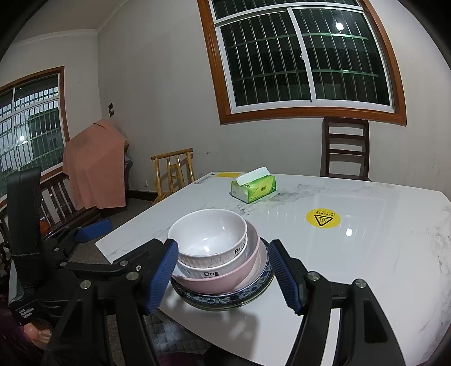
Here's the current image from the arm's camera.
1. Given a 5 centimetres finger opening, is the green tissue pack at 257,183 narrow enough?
No.
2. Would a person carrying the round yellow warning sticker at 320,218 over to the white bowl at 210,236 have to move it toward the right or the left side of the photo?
Left.
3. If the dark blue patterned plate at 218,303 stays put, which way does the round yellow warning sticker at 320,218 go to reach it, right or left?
Left.
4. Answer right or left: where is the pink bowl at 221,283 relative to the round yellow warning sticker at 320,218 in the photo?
Left.
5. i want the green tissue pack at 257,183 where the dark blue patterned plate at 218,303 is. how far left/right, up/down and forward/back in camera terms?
12 centimetres left, 20 centimetres down, 34 centimetres back.
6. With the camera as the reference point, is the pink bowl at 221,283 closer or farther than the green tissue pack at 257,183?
Closer.
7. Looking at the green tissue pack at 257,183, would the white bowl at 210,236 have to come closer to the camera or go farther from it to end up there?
Farther.
